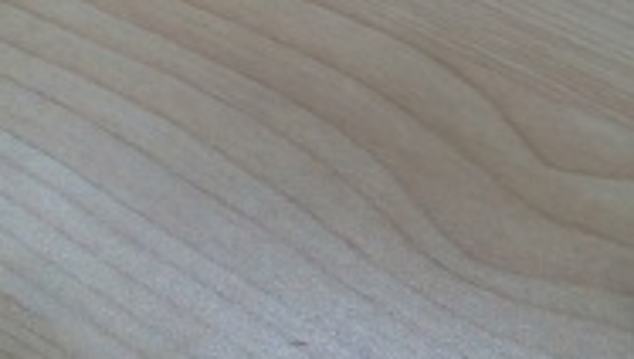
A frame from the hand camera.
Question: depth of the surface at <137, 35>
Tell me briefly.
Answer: The distance from the camera to the surface at <137, 35> is 15.3 centimetres.

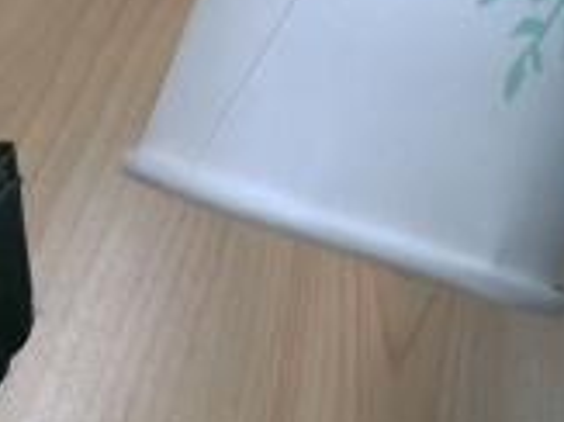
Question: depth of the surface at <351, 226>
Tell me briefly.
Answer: The distance from the camera to the surface at <351, 226> is 7.6 centimetres.

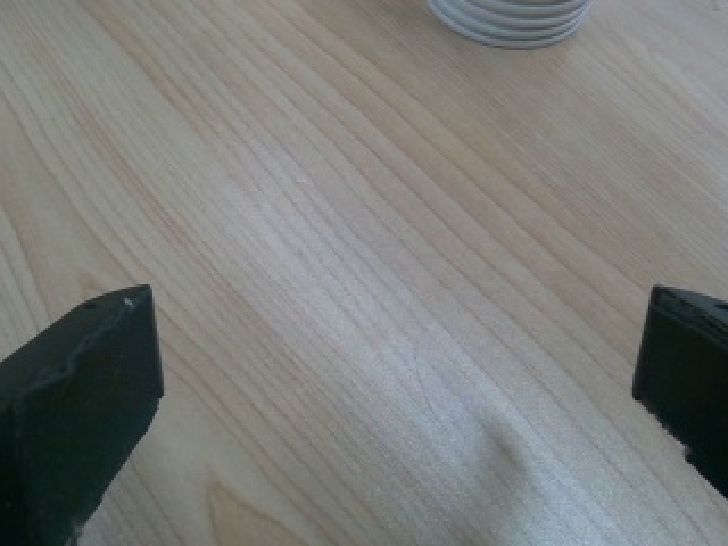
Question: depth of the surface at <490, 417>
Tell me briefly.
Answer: The distance from the camera to the surface at <490, 417> is 13.4 centimetres.

